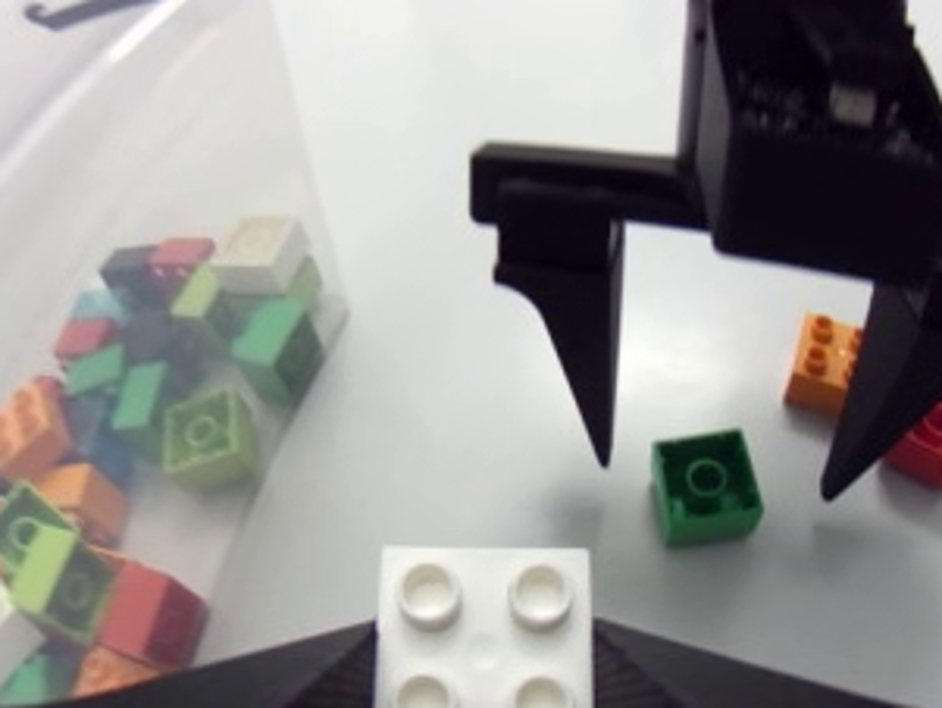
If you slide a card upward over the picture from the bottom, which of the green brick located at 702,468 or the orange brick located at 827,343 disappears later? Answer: the orange brick
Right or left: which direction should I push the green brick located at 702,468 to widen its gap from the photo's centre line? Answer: right
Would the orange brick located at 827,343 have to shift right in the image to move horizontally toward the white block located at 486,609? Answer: no
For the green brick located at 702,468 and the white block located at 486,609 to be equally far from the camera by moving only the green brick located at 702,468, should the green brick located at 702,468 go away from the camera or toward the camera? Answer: toward the camera
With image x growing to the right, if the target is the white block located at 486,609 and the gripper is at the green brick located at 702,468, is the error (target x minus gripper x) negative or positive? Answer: negative
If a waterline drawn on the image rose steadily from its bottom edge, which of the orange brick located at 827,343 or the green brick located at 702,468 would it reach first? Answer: the green brick
